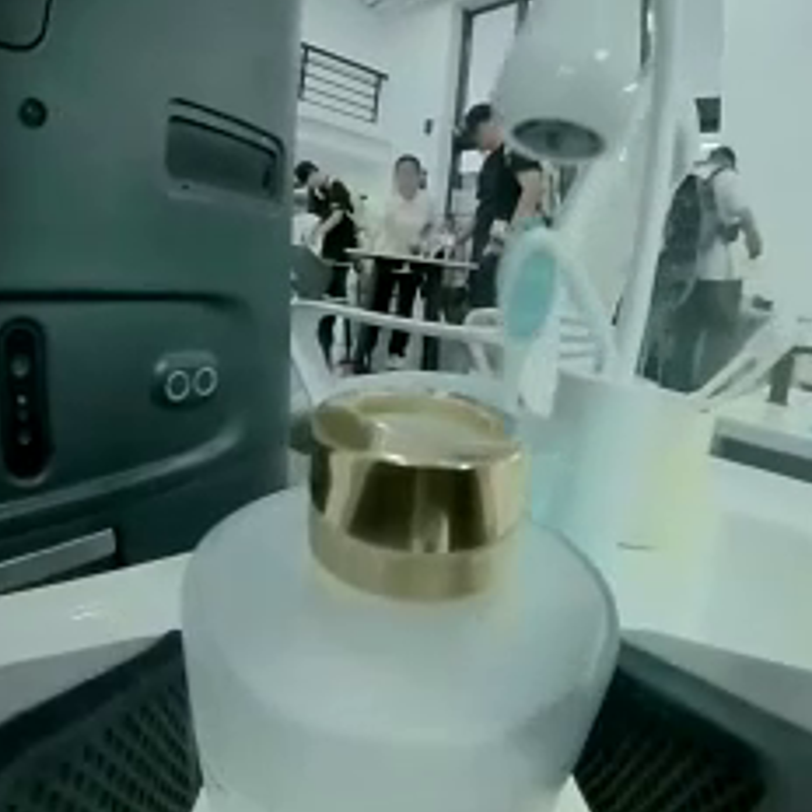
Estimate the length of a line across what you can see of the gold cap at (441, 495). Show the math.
Physical span ≈ 2.6 cm
Edge pixels: (313, 495), (523, 495)
Apparent span = 523 - 313 = 210 px
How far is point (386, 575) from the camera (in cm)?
6.2
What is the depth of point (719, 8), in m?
3.986
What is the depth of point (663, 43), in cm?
23.6
